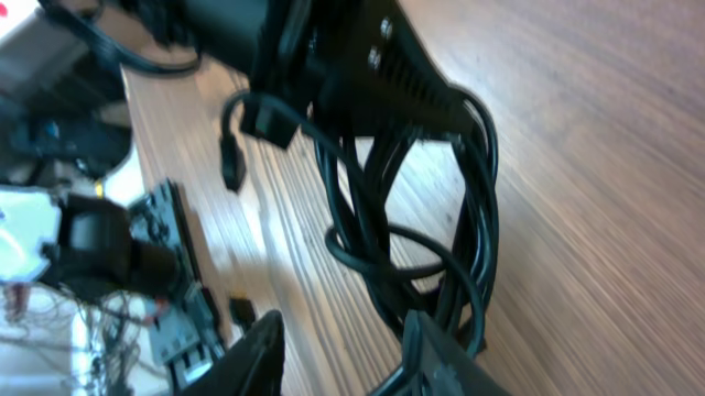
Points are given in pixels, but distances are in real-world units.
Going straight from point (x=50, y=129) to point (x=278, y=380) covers 238 cm.
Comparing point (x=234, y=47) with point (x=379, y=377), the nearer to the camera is point (x=234, y=47).
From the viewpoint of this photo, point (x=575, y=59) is 37 cm away.
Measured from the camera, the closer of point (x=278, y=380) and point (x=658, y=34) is point (x=278, y=380).
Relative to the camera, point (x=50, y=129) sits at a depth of 185 cm.
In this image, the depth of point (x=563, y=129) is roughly 34 cm.
